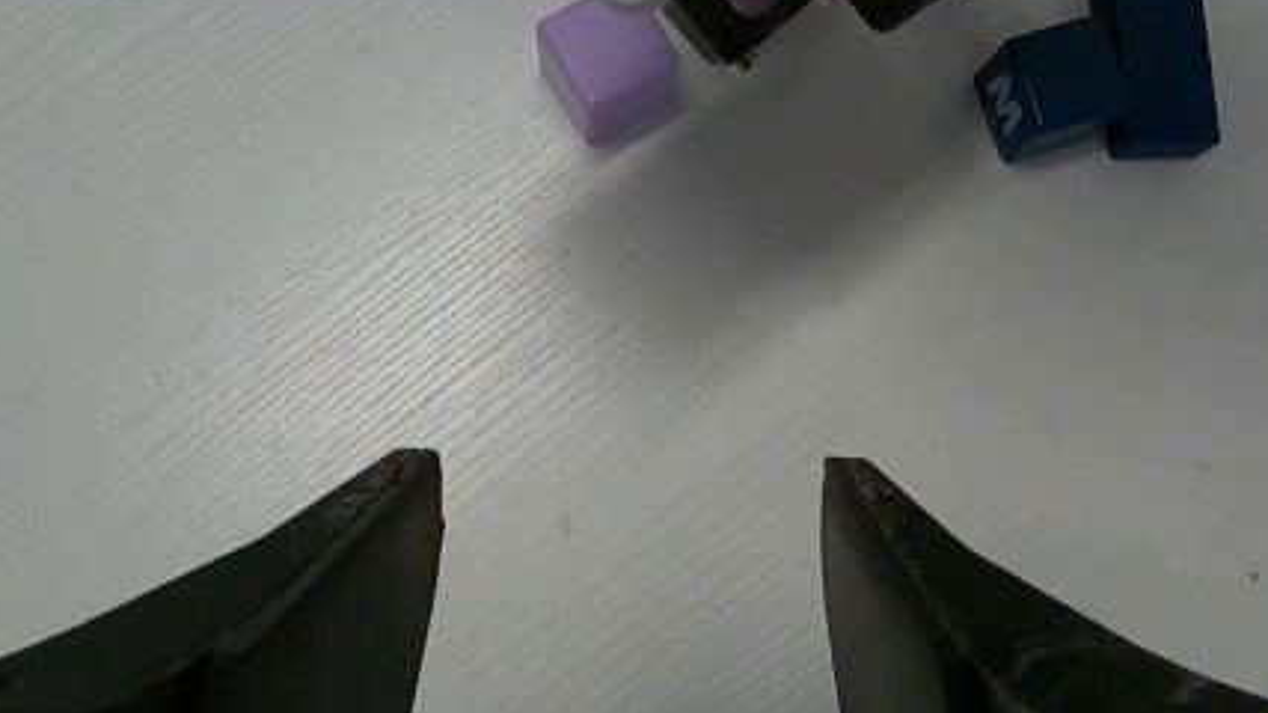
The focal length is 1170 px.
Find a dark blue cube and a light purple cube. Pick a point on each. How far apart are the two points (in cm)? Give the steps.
Dark blue cube: at (1055, 87), depth: about 32.7 cm
Light purple cube: at (607, 57), depth: about 31.7 cm
Difference in the image plane: about 12.6 cm
Depth difference = 32.7 - 31.7 = 1.0 cm
Total distance = sqrt(difference in the image plane^2 + depth difference^2) = sqrt(12.6^2 + 1.0^2) = 12.6 cm
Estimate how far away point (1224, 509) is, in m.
0.343
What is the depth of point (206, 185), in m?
0.334
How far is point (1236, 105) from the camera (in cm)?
36.2
